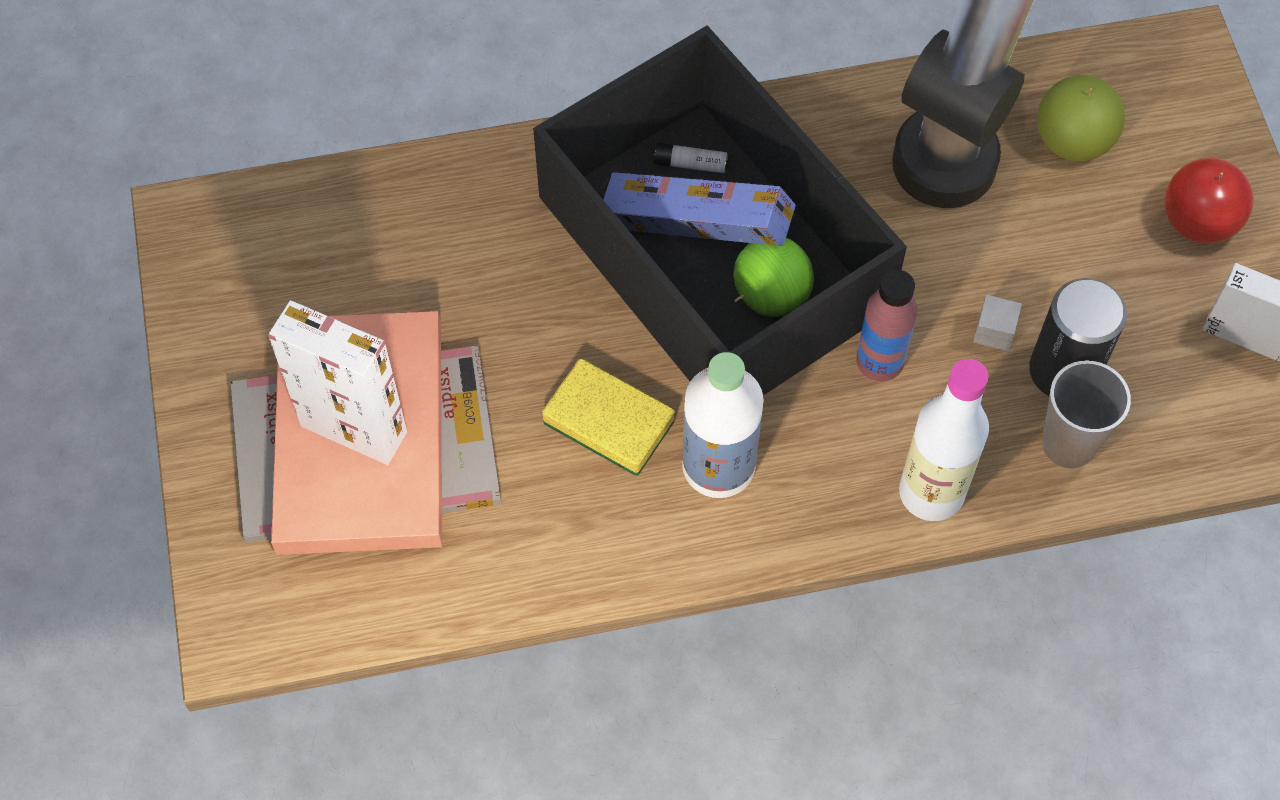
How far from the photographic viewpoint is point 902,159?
6.296ft

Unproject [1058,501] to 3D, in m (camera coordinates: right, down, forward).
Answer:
(0.379, 0.092, 1.797)

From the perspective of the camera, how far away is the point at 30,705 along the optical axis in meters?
2.482

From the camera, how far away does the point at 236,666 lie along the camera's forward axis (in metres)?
1.730

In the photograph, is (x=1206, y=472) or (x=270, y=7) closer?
(x=1206, y=472)

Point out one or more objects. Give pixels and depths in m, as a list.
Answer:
- bottle [721, 427]: 1.675 m
- cup [1085, 406]: 1.802 m

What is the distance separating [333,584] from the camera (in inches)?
69.42

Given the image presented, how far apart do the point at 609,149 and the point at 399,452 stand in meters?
0.382

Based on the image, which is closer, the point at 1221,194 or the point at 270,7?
the point at 1221,194

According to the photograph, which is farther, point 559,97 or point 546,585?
point 559,97

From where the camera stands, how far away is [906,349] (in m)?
1.813

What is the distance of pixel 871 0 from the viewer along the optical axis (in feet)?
9.716

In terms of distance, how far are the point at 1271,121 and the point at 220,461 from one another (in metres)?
1.727

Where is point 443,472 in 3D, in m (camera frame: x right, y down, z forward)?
(-0.178, 0.066, 1.797)

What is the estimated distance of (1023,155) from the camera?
1961mm

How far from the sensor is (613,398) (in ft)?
5.958

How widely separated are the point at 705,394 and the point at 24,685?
4.022ft

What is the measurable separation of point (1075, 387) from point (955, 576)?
81.2 centimetres
